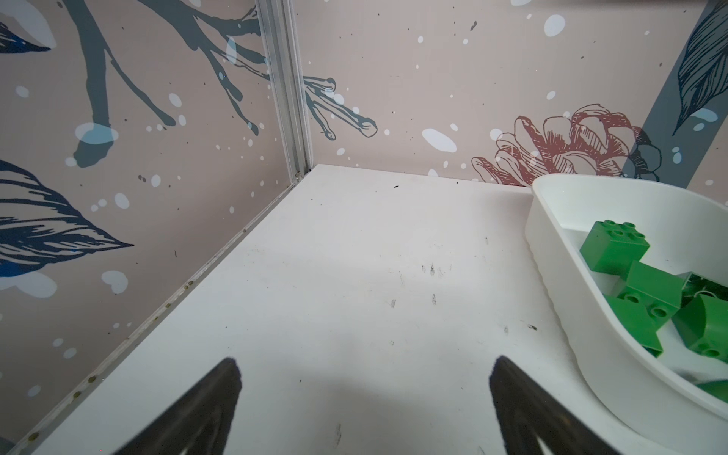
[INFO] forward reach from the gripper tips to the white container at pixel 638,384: 1.1 inches
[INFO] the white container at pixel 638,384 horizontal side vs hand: right
